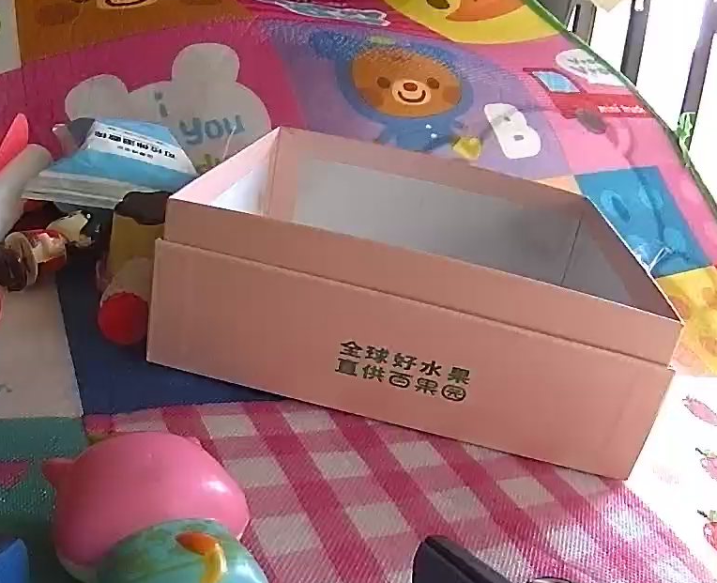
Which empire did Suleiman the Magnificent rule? The Ottoman Empire
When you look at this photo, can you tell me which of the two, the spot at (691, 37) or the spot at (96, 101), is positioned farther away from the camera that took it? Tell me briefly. It would be the spot at (691, 37).
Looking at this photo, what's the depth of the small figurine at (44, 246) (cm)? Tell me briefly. 30.5 centimeters or so.
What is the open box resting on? A colorful play mat
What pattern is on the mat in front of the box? Pink and white checks
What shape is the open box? Rectangular
